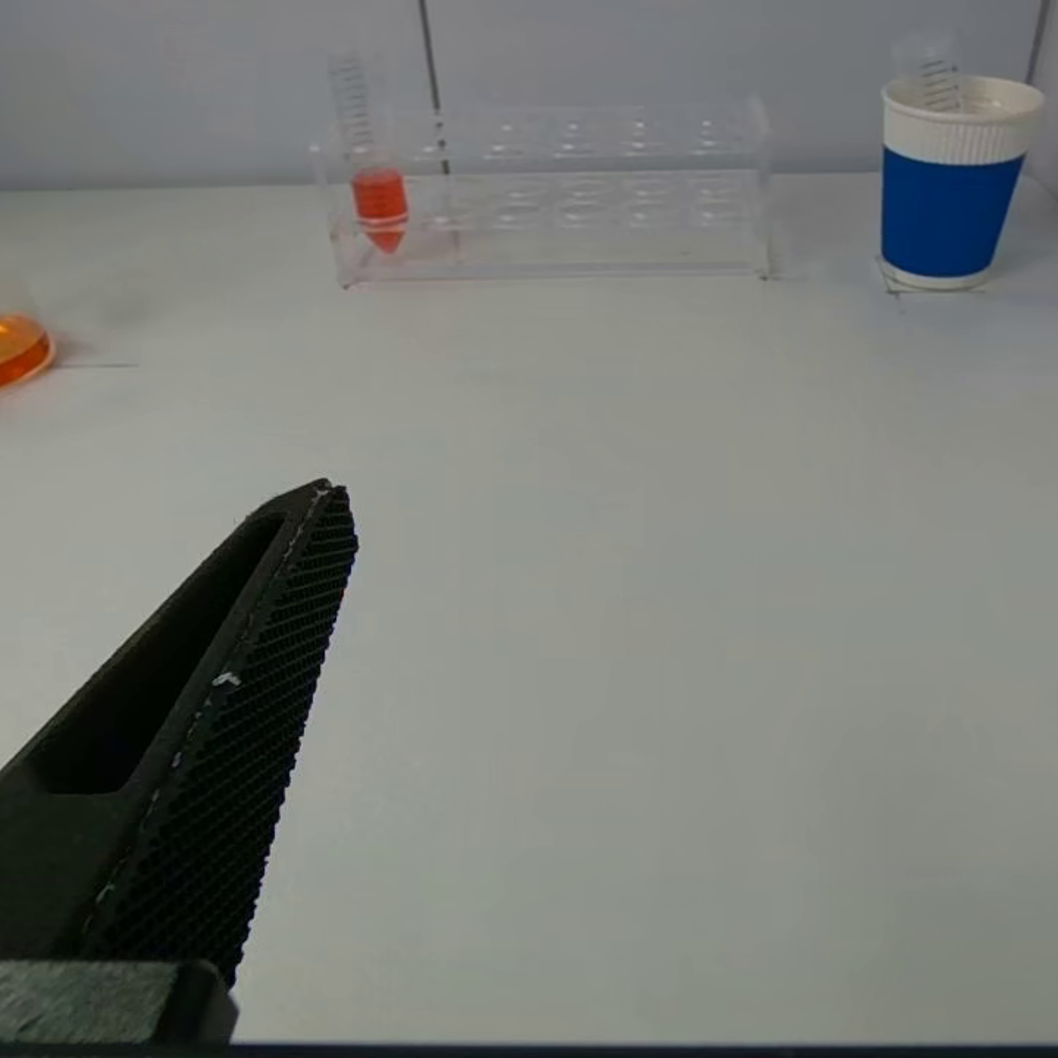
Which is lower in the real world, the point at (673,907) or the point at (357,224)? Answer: the point at (673,907)
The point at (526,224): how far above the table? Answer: about 0.016 m
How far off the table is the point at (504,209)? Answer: about 0.019 m
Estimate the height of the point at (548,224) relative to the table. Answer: about 0.015 m
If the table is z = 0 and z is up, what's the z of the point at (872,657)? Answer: about 0.000 m
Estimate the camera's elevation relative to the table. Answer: about 0.217 m
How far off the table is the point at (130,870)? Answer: about 0.154 m
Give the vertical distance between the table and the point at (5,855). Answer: about 0.156 m
